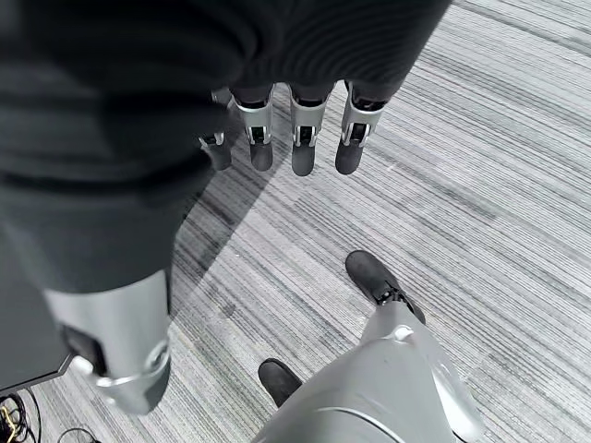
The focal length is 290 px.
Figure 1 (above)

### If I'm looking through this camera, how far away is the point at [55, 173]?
Approx. 5.0 cm.

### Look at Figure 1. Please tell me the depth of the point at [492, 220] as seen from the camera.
Approx. 52.6 cm.

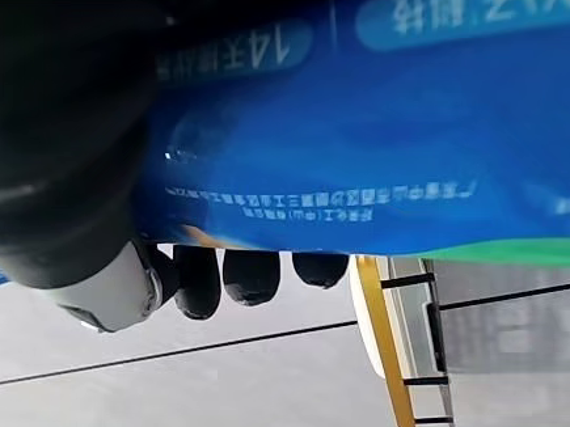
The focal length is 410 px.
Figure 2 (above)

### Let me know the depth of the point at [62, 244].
Approx. 7.1 cm.

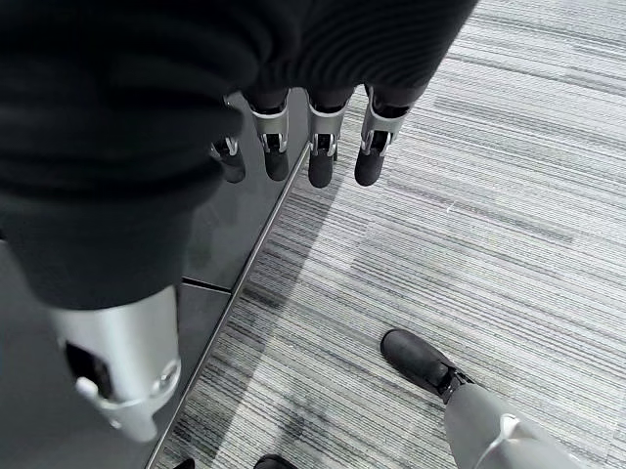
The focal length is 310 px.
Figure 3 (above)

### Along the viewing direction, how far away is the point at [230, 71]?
Approx. 5.5 cm.

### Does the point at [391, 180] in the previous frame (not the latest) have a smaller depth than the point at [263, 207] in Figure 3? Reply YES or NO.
YES.

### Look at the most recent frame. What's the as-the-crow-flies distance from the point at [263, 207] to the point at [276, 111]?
Approx. 21.6 cm.

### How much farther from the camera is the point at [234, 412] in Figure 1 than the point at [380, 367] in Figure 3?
11.8 cm.

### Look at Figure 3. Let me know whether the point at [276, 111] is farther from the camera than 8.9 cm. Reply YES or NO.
YES.

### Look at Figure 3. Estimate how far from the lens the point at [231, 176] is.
Approx. 16.4 cm.

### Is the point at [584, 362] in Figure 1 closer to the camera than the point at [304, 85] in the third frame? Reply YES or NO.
NO.

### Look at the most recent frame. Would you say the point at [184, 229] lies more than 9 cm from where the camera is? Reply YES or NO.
NO.

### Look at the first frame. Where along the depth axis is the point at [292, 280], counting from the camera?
Approx. 63.1 cm.

